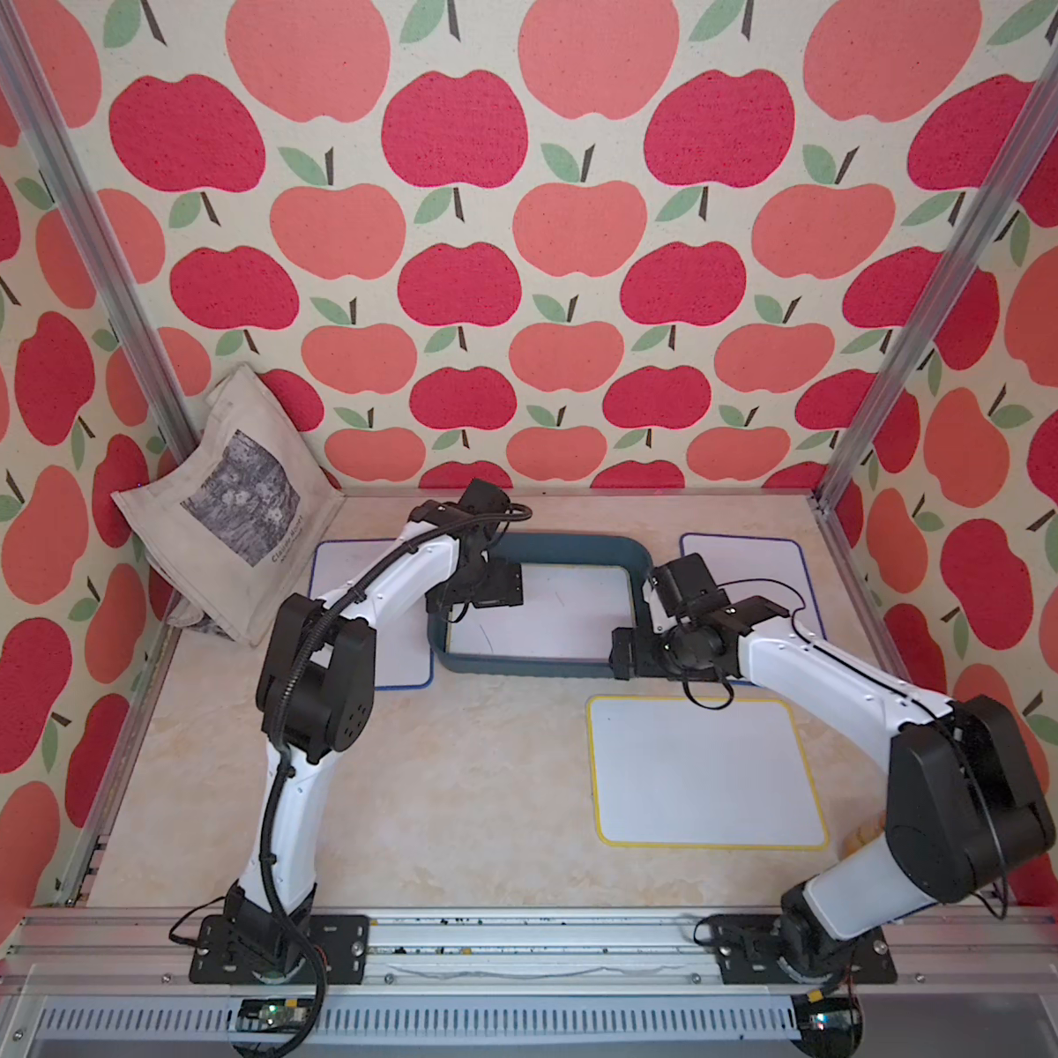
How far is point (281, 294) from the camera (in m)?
0.98
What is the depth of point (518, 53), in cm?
77.1
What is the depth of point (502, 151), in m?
0.84
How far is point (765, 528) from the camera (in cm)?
118.0
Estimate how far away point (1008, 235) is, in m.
0.85
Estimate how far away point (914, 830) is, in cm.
47.0
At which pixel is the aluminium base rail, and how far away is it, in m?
(484, 986), 0.738 m
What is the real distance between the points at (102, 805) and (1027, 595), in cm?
125.7
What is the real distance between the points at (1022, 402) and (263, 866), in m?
1.04
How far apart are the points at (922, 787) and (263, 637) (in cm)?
87.8
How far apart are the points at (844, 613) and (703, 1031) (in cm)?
66.3
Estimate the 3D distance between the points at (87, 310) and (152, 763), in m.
0.64
